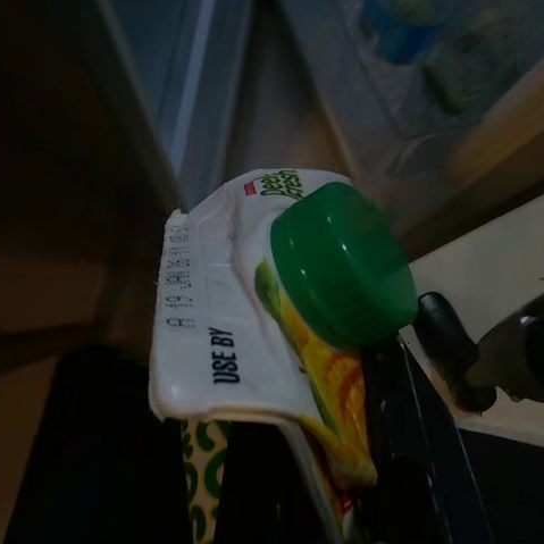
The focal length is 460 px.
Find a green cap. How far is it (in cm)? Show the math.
Position in the image: (342, 268)
Edge pixels: (304, 199), (380, 338)
Size in the image = sqrt((380 - 304)**2 + (338 - 199)**2) = 158 px
Real size ~ 2.4 cm
Distance = focal length * real size / size in the image = 460 * 2.4 / 158 = 7.0 cm
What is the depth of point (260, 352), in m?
0.062
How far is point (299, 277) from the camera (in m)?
0.068
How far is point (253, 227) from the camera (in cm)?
7.7
